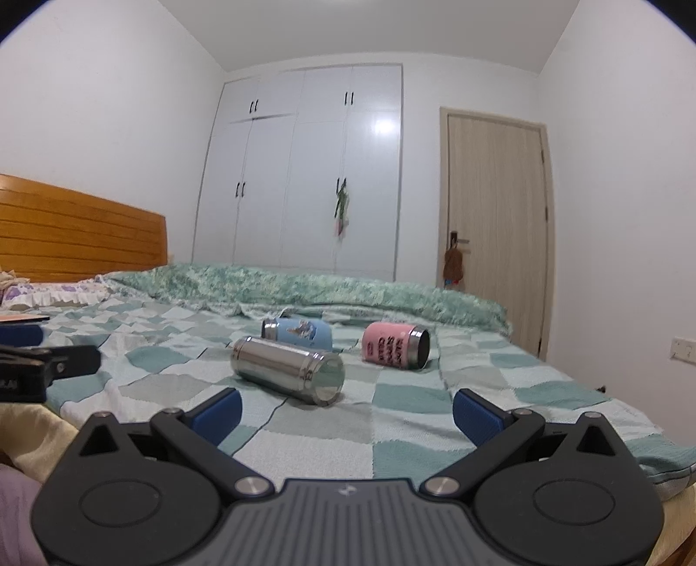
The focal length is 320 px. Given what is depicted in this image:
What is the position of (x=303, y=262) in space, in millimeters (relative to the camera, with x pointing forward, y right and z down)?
(2404, -334, -398)

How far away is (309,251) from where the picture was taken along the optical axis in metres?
2.389

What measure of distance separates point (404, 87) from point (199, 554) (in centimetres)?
292.3

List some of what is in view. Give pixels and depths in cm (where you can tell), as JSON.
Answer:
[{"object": "wooden headboard", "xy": [78, 237], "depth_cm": 129.8}, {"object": "pink cup", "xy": [394, 344], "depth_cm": 57.1}, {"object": "pillow", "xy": [52, 292]}, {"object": "blue cup", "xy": [300, 331], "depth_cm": 53.1}, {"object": "wooden door", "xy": [496, 226], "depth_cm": 215.2}, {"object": "silver cup", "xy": [287, 370], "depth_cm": 36.3}]

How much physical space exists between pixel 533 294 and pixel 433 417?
2.258 metres

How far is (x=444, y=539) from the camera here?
42 mm

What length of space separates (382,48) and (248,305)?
102.53 inches

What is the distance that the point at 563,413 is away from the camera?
28.9 centimetres

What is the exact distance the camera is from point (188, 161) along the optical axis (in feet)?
7.489

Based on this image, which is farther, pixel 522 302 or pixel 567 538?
pixel 522 302

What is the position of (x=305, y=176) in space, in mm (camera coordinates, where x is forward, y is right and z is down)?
(2357, -330, -1088)

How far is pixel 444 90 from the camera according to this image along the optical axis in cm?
211.9

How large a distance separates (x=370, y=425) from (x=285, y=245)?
7.475ft

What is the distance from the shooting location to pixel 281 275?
4.445 feet

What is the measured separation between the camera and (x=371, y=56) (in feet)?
7.182

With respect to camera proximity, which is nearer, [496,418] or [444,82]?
[496,418]

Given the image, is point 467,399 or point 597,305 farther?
point 597,305

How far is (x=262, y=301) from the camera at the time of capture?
47.99 inches
